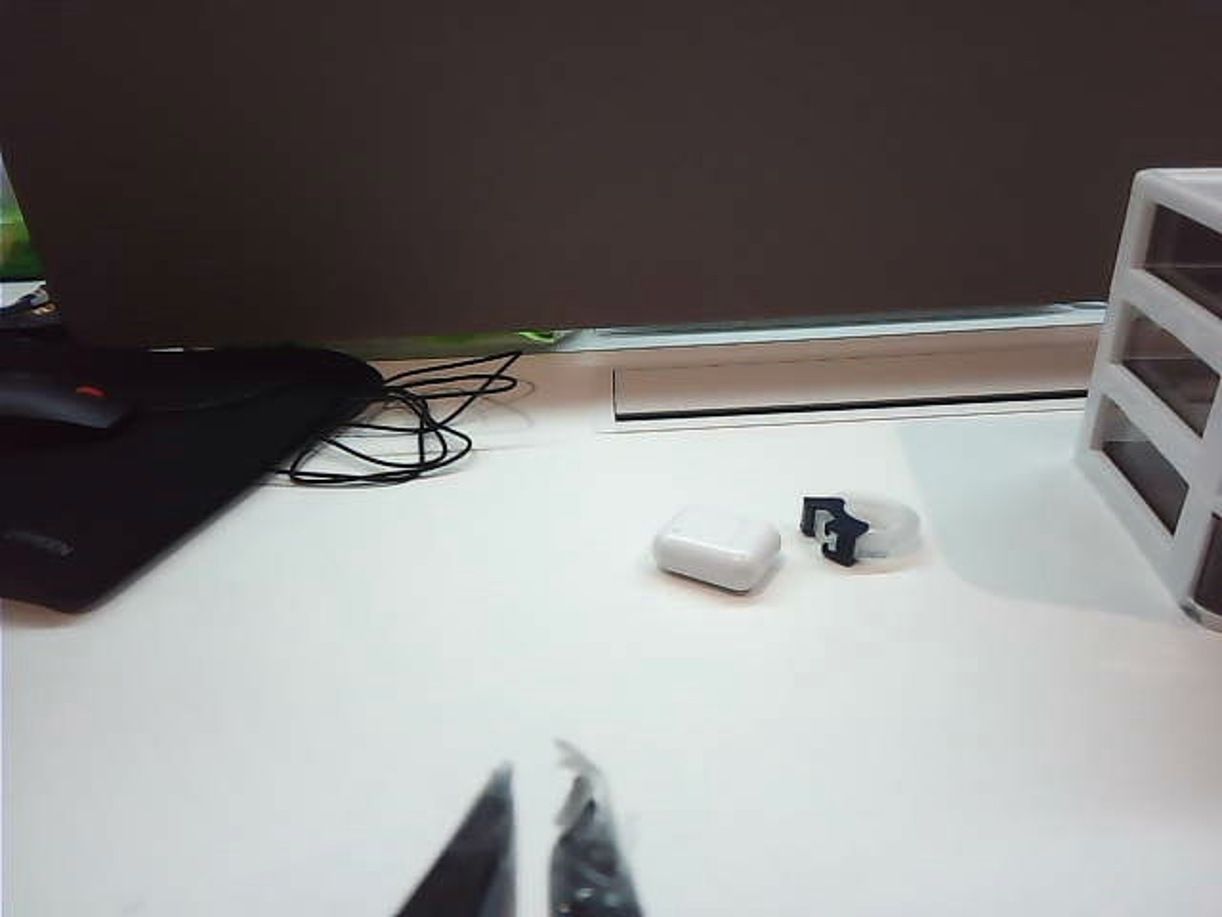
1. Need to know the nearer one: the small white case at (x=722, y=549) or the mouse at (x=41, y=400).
small white case
